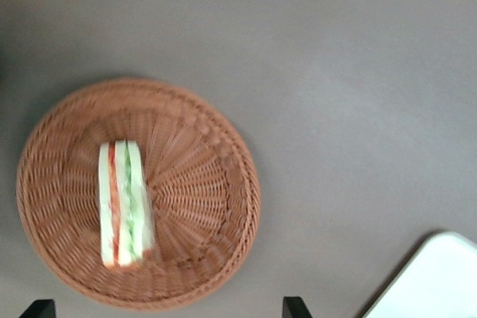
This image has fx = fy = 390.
From the image, the width of the reddish-brown wicker basket is estimated at 291 millimetres.
When the cream tray and the sandwich are compared by camera distance, the farther is the cream tray.
A string stretched from the reddish-brown wicker basket @ (197, 229) to the sandwich @ (124, 202) would measure 121 millimetres.
From the viewpoint of this photo, the reddish-brown wicker basket is 524 millimetres away.
